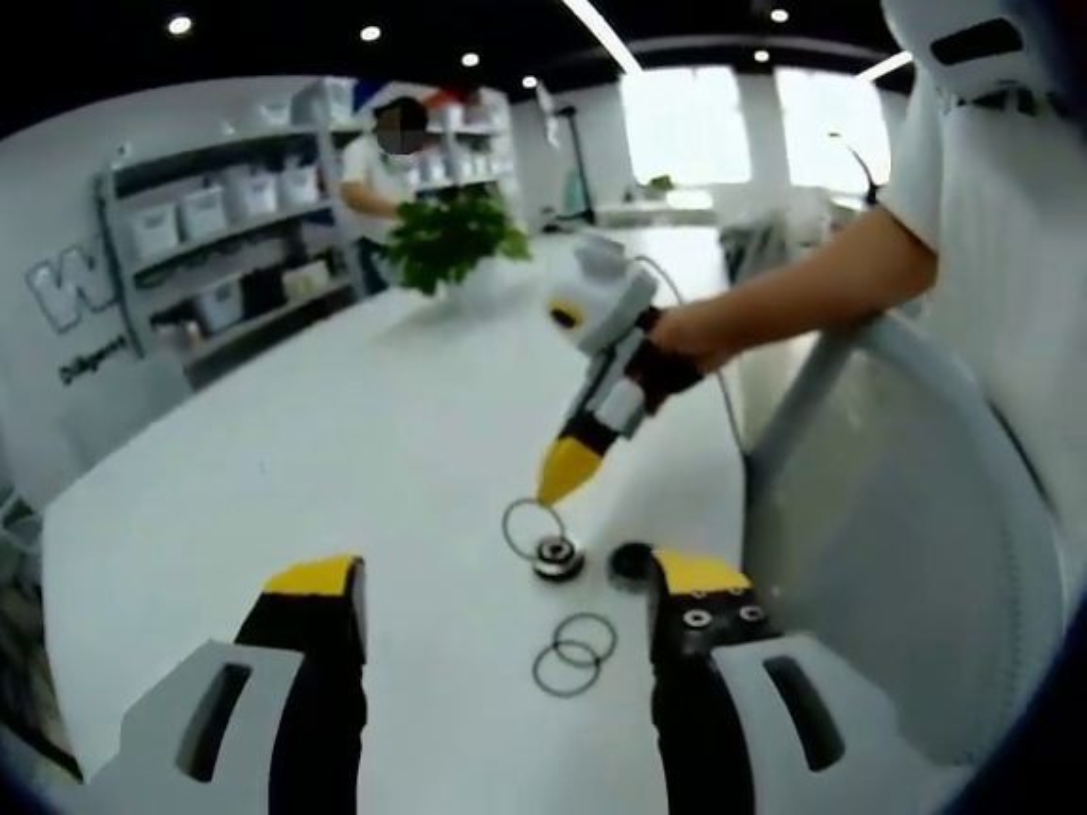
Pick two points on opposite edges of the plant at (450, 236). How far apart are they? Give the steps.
Real size ≈ 29.0 cm
Opposite edges: (389, 260), (506, 216)
Size in pixels = √((506 - 389)² + (260 - 216)²) = 125 px
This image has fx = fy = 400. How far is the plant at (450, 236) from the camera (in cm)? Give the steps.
Depth = focal length · real size / size in pixels = 400 · 29.0 / 125 = 92.8 cm
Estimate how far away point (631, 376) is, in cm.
25.5
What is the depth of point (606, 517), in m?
0.333
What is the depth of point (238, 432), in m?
0.615
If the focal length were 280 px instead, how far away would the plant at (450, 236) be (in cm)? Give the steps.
Depth = focal length · real size / size in pixels = 280 · 29.0 / 125 = 65.0 cm
